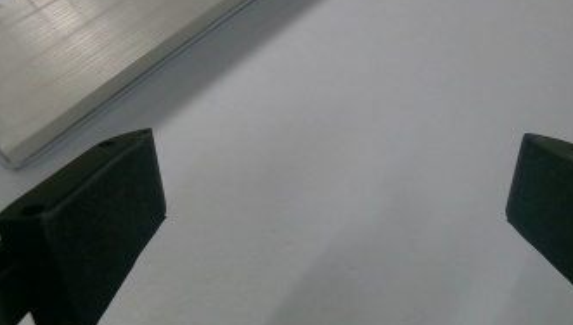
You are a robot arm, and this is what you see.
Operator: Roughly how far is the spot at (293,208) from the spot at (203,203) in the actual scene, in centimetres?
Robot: 4.4 cm
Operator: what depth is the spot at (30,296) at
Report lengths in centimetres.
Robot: 6.7 cm
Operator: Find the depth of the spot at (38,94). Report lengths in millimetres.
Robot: 229 mm
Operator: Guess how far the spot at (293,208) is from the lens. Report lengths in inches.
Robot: 6.9 in
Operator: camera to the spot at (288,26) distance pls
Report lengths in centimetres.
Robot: 24.9 cm
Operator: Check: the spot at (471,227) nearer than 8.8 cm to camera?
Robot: nope
